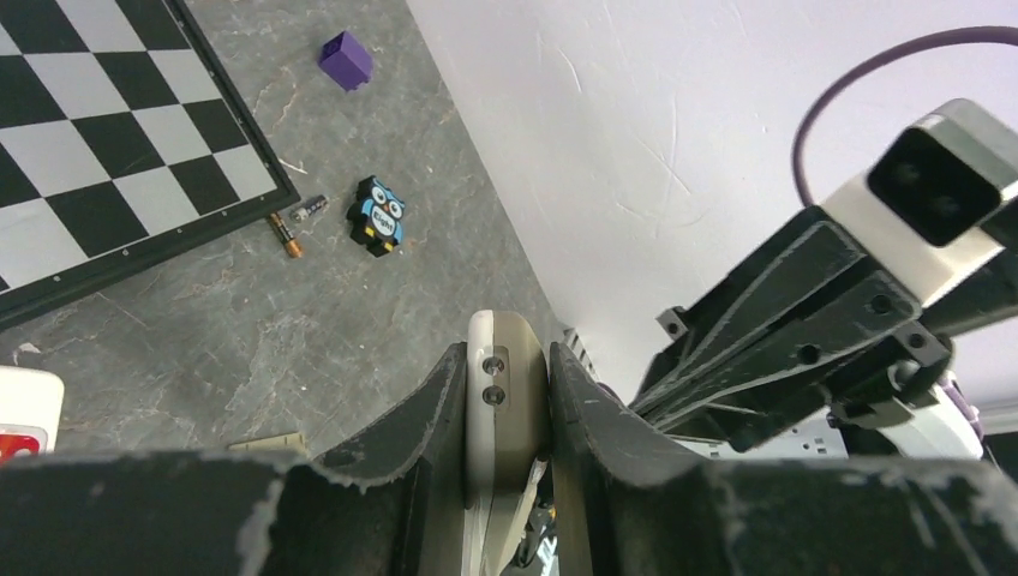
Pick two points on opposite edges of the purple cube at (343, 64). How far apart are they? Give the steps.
True size ≈ 4.3 cm
Opposite edges: (331, 77), (361, 47)
Size in the image = sqrt((361 - 331)^2 + (77 - 47)^2) = 42 px
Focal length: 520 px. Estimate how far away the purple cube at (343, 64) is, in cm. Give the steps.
Distance from the camera = focal length * true size / size in the image = 520 * 4.3 / 42 = 53.2 cm
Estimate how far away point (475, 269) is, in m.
0.654
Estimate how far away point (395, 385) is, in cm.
46.9
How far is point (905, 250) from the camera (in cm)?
21.3
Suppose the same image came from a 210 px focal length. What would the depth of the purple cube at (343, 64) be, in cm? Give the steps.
Distance from the camera = focal length * true size / size in the image = 210 * 4.3 / 42 = 21.5 cm
